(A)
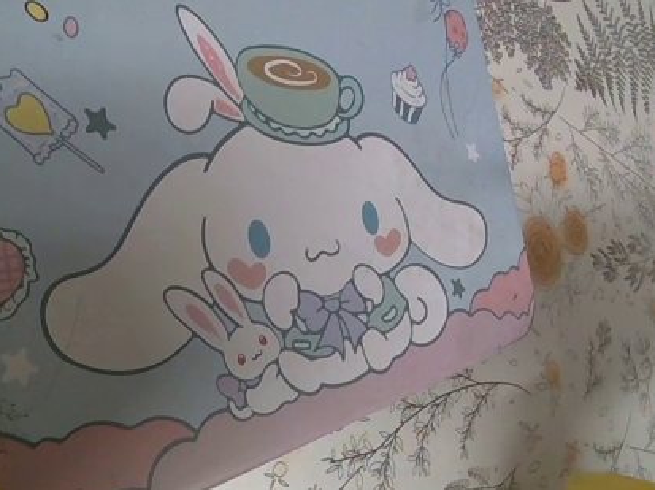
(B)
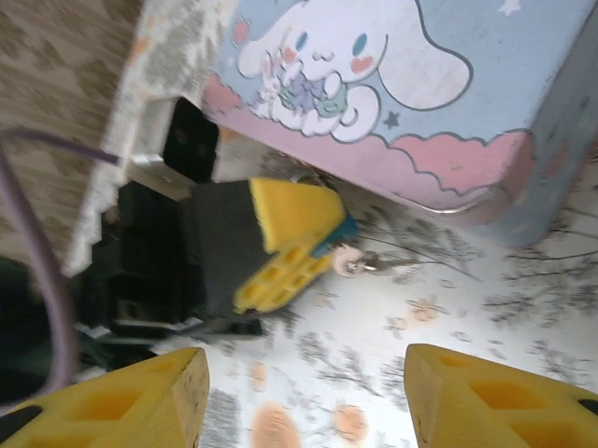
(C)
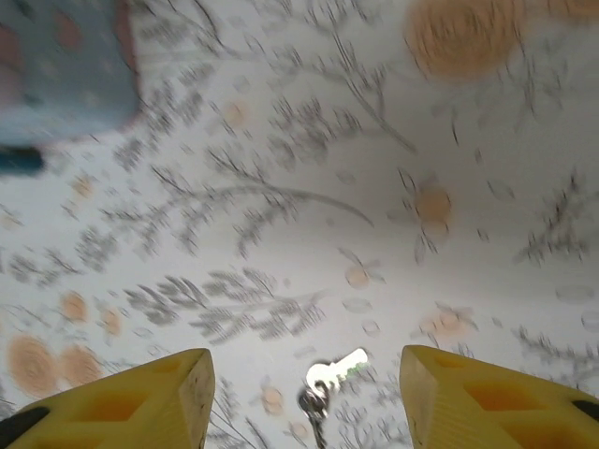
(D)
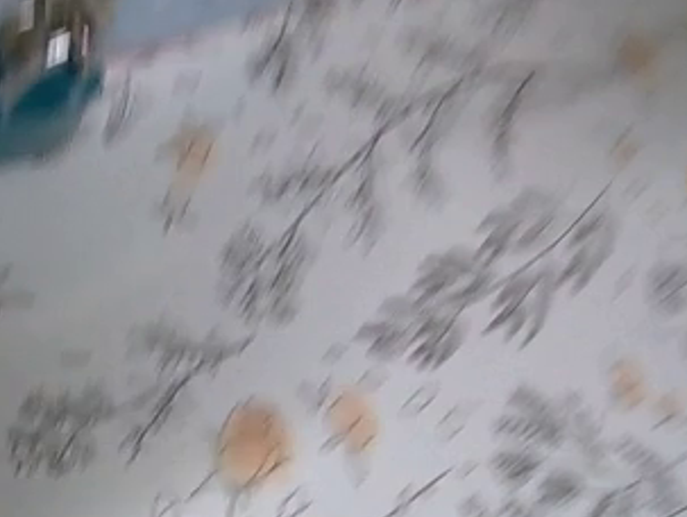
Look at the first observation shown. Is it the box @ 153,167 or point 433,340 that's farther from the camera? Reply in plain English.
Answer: Point 433,340 is the more distant one.
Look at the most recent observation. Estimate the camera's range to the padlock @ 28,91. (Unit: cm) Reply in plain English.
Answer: 15.7 cm from the camera.
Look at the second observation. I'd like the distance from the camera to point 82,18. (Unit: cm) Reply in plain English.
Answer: 59.9 cm.
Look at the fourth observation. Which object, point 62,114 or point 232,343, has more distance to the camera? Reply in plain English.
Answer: Point 232,343.
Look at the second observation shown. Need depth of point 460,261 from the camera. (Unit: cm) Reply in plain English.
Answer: 16.4 cm.
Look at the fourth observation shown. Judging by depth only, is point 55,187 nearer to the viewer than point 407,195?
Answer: Yes.
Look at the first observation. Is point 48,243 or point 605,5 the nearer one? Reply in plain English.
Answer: Point 48,243 is closest.
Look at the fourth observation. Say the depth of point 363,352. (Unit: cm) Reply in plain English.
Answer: 22.0 cm or so.
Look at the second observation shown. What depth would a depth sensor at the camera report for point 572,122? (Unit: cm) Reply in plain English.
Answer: 10.8 cm or so.
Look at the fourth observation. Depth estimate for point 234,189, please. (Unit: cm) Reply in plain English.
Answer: Somewhere near 21.1 cm.
